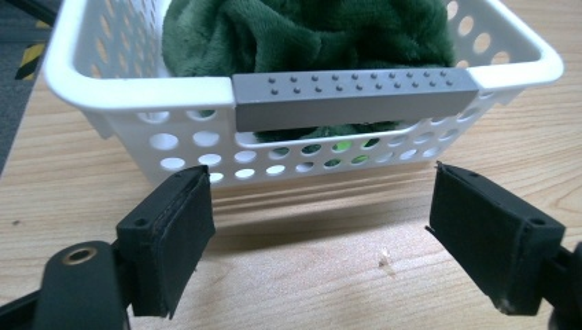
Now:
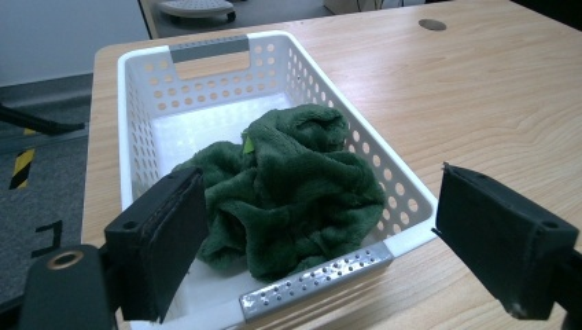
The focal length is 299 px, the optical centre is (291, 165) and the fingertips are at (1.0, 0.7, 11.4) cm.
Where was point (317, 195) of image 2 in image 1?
[366, 21]
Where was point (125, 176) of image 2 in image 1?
out of view
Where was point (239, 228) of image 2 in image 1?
[247, 53]
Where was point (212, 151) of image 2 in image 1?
out of view
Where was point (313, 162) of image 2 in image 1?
out of view
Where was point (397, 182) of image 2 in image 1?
[481, 33]
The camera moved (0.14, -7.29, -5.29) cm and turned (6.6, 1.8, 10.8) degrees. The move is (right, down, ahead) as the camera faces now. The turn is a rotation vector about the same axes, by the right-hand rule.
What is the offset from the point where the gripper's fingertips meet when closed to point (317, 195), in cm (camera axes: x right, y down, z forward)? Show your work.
Same point in image 1: (366, 21)
Lens distortion: small
Without the rotation = (366, 21) rotated by (-6.6, -1.8, -10.8) degrees = (329, 52)
Disparity in y = 52 − 195 = -143 px
Pixels from centre = 52 − 165 = -113 px
Depth = (focal length × move down − pixels from centre × move ahead) ÷ disparity = (299 × (-7.29) − (-113) × (-5.29)) ÷ (-143) = (-2179.71 − 597.77) ÷ (-143) = -2777.48 ÷ (-143) = 19.4 cm
Right of the camera = (x − centre x) × depth ÷ focal length = (317 − 291) × 19.4 ÷ 299 = 1.7 cm
Down from the camera = (y − centre y) × depth ÷ focal length = (195 − 165) × 19.4 ÷ 299 = 1.9 cm
Offset = (right, down, depth) − fingertips = (1.7, 1.9, 19.4) − (1.0, 0.7, 11.4) = (0.7, 1.2, 8.0) cm
Between the fingers? no
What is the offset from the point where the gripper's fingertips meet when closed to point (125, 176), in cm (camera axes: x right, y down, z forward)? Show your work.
Same point in image 1: out of view, so can't triangulate
Depth by eye ≈ 18.4 cm
Right of the camera = (x − centre x) × depth ÷ focal length = (125 − 291) × 18.4 ÷ 299 = -10.2 cm
Down from the camera = (y − centre y) × depth ÷ focal length = (176 − 165) × 18.4 ÷ 299 = 0.7 cm
Offset = (right, down, depth) − fingertips = (-10.2, 0.7, 18.4) − (1.0, 0.7, 11.4) = (-11.2, 0.0, 7.0) cm
Between the fingers? no
